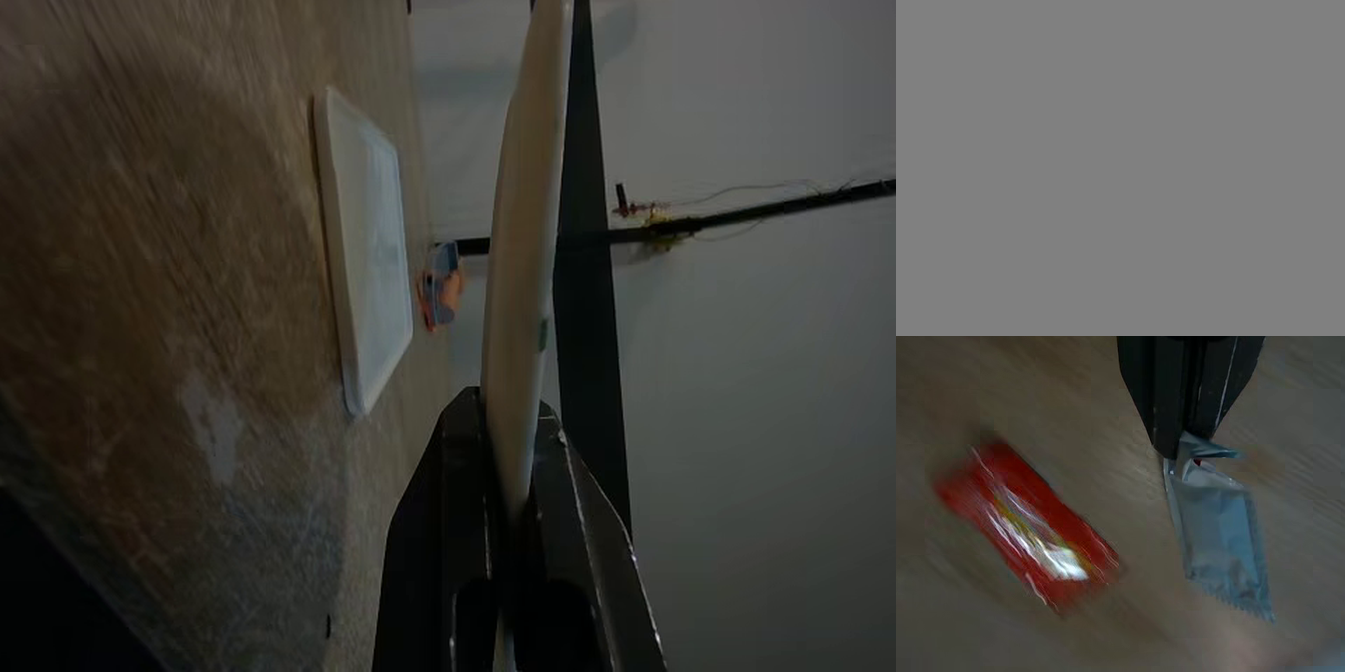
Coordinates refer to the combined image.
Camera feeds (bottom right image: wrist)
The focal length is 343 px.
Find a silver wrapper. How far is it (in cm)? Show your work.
Location: (1219, 529)
Edges: (1179, 538), (1257, 520)
Apparent span = √((1257 − 1179)² + (538 − 520)²) = 80 px
Actual span ≈ 3.2 cm
Depth = focal length × actual span ÷ apparent span = 343 × 3.2 ÷ 80 = 13.7 cm
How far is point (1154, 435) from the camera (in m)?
0.088
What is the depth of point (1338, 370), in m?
0.121
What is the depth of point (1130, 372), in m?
0.073
